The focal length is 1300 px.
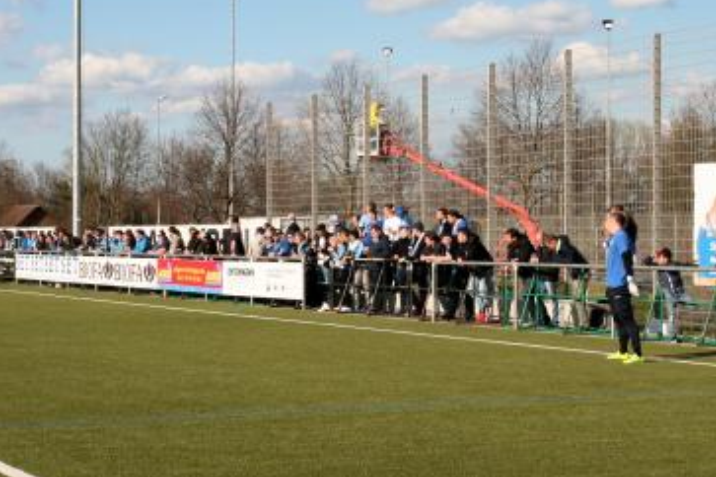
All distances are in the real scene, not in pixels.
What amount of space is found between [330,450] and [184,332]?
1186cm

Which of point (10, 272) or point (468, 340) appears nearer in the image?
point (468, 340)

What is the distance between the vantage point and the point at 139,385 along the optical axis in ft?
43.2

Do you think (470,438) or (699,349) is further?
(699,349)

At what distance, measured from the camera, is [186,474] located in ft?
26.9

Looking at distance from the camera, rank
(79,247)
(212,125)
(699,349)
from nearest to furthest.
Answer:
1. (699,349)
2. (79,247)
3. (212,125)

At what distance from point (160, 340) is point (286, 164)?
17520mm

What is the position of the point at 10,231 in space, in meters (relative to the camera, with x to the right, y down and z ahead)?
(-14.36, -0.28, 52.82)

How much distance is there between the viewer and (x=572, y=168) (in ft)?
88.2

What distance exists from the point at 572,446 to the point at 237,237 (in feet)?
76.2

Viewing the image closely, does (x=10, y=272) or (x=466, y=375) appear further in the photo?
(x=10, y=272)

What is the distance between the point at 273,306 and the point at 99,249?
11400mm

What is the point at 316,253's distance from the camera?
28246mm

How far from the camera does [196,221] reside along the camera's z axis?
70.9 m

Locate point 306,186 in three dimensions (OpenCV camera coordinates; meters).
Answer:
(-1.40, -1.42, 35.25)

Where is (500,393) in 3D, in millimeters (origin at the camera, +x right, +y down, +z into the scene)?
(1386, 1516, 12841)

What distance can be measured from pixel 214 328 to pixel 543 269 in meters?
5.67

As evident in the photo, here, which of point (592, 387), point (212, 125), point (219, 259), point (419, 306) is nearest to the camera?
point (592, 387)

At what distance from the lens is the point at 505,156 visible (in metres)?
28.5

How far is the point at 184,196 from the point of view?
74.9m

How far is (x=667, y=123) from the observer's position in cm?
2492

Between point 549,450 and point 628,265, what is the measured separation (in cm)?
775

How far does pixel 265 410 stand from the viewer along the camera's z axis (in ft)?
36.9
